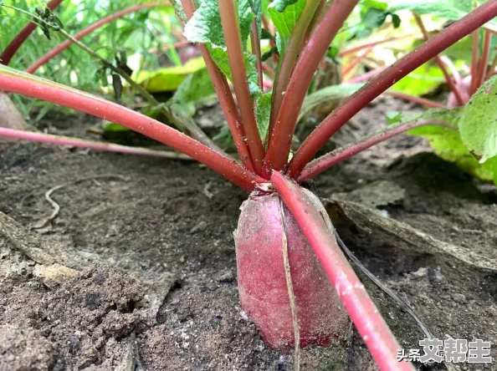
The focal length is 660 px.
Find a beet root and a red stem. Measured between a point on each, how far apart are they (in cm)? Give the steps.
Beet root: at (273, 278), depth ≈ 44.3 cm
Red stem: at (360, 147), depth ≈ 49.7 cm
Offset in the image plane ≈ 11.4 cm
Depth offset = 49.7 - 44.3 = 5.4 cm
Straight-line distance = sqrt(offset in the image plane^2 + depth offset^2) = sqrt(11.4^2 + 5.4^2) = 12.6 cm
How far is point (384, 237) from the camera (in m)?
0.56
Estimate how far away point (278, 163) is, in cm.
45.9
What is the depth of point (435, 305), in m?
0.49
